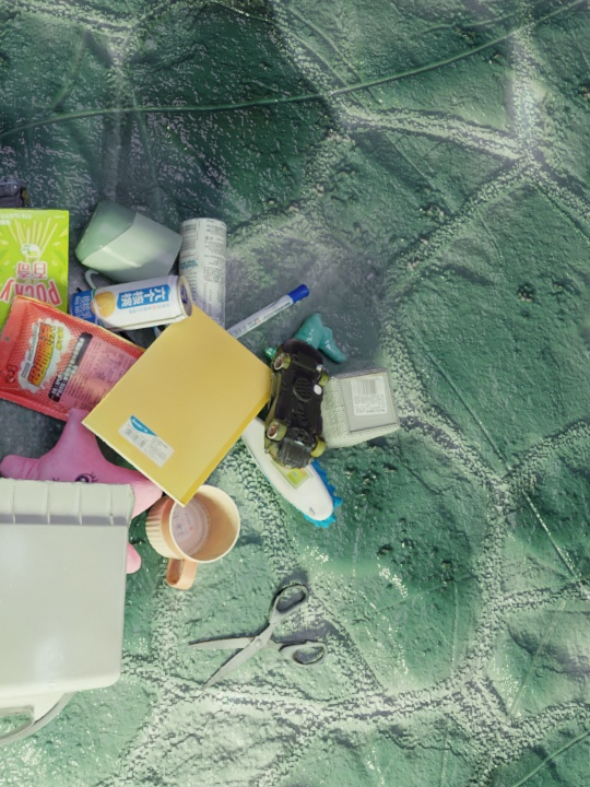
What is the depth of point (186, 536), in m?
1.095
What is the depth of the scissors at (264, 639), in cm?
119.6
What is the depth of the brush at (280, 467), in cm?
118.4
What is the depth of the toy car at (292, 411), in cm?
114.4
